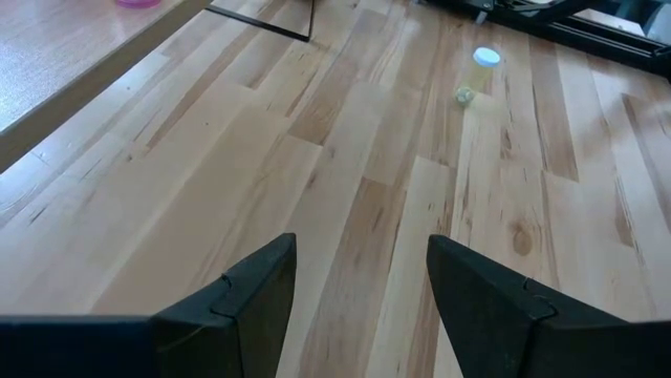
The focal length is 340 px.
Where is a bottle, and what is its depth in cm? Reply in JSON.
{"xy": [485, 57], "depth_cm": 35.1}
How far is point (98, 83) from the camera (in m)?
0.140
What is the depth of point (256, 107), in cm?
33.9
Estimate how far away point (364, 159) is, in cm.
32.2
